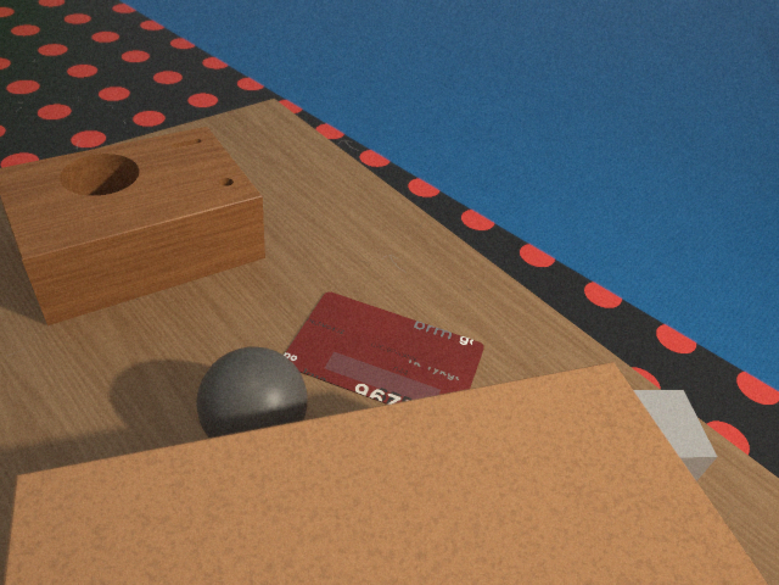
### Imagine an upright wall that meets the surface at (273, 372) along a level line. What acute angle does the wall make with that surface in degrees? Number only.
66

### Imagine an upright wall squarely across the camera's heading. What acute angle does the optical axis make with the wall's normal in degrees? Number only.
44

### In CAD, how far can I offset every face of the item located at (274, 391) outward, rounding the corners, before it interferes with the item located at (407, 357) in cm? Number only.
2.0

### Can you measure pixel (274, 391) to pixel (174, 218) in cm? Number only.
11.1

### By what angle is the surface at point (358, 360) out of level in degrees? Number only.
0

